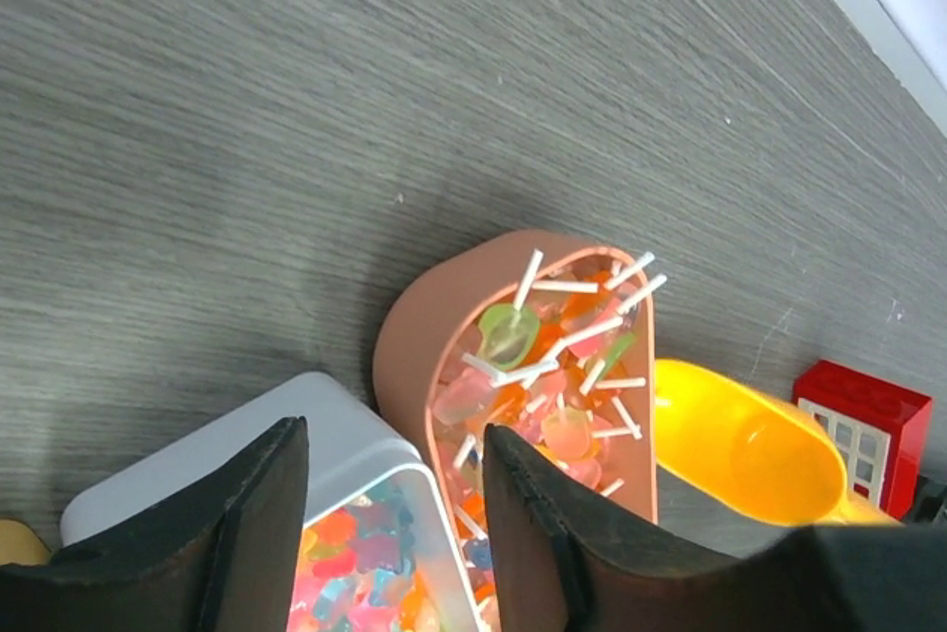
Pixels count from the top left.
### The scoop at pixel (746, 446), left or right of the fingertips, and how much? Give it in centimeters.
17.7 right

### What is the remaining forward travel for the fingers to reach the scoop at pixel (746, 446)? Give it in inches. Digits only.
3.6

